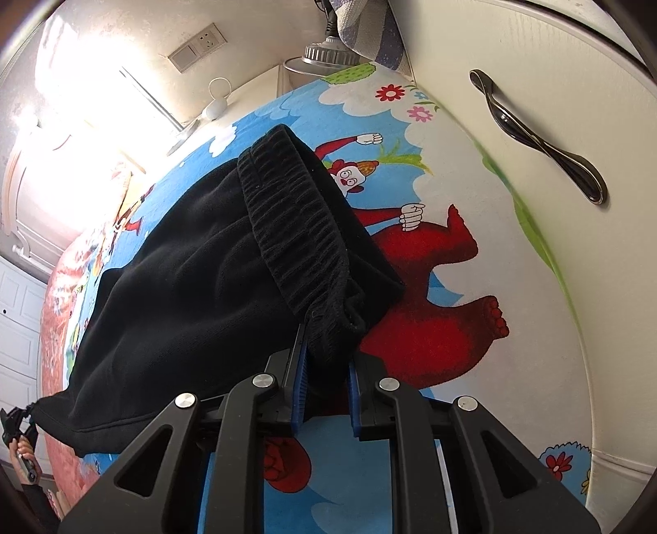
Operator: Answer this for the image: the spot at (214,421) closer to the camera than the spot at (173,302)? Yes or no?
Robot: Yes
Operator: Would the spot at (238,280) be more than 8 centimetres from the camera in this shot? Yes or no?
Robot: Yes
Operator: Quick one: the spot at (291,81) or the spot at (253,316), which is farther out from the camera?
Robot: The spot at (291,81)
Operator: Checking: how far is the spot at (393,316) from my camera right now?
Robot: 14.8 centimetres
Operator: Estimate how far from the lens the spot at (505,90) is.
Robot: 9.8 centimetres
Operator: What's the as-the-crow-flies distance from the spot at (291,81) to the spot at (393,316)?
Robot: 62.1 centimetres
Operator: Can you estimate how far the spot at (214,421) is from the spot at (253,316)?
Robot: 8.3 centimetres
